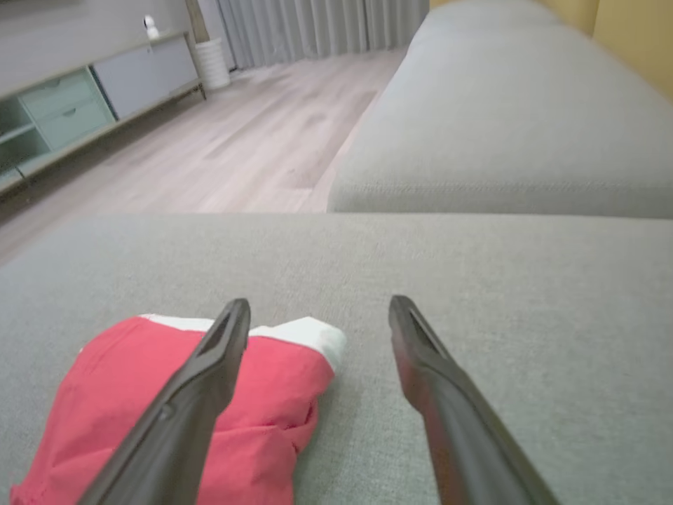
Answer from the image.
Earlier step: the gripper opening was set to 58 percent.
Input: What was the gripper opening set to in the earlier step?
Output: It was set to 58 percent.
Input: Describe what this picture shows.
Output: A two-fingered gripper is held over a grey sofa with a red and white piece of fabric on it, in a room with a wood-look floor, a low cabinet and grey curtains.
Input: How far from the camera would you say the low cabinet at 41,119 is, in feet? Reply in plain English.
Output: Estimated at 5.5 feet.
Input: Is the surface at 300,95 or is the surface at 273,68 the farther one from the camera? Reply in plain English.
Output: It would be the surface at 273,68.
Input: How big is the depth gap between the surface at 120,82 and the surface at 588,205, in feet? Reply in plain English.
Output: The surface at 120,82 sits 5.4 feet further back.
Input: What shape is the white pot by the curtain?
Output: It is roughly cylindrical.
Input: The surface at 0,28 or the surface at 160,285, which one's closer? Reply in plain English.
Output: The surface at 160,285 is the nearer one.
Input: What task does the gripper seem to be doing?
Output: It seems to be reaching to pick up or fold the cloth on the sofa.
